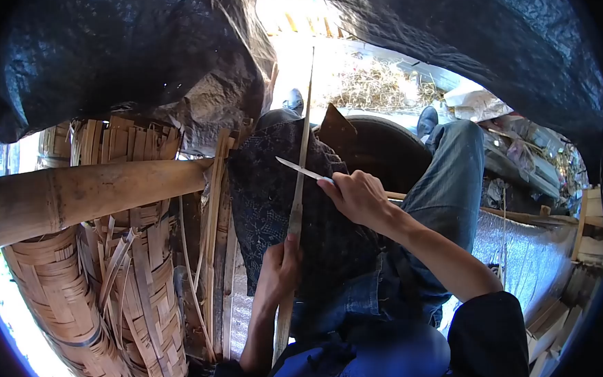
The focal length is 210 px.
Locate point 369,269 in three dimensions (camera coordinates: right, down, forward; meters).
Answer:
(0.120, 0.144, 0.337)

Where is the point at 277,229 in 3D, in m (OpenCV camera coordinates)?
(-0.042, 0.071, 0.359)

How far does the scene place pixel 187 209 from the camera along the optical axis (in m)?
0.583

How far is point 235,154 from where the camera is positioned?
1.354 feet

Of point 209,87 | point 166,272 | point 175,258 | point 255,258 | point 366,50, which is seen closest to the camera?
point 255,258

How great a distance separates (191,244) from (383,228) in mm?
567

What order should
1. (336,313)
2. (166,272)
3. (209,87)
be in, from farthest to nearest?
(209,87) → (166,272) → (336,313)

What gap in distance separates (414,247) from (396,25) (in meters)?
0.490

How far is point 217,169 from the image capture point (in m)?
0.485

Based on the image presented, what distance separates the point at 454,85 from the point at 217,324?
1524 mm

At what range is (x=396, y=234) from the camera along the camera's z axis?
29.9 cm

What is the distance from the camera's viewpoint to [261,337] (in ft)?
0.900

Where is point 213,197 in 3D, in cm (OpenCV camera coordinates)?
(-22.0, 2.5, 50.0)

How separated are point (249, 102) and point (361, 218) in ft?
1.558

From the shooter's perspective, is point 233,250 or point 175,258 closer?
point 233,250

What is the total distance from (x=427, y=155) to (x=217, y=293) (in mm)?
786

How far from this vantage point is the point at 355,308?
0.893 feet

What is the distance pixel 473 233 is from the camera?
313 millimetres

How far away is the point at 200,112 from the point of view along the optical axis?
655mm

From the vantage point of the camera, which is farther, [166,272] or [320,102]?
[320,102]

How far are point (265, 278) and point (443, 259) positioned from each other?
0.275 meters

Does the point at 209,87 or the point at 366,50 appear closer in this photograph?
the point at 209,87

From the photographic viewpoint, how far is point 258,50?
1.741 feet
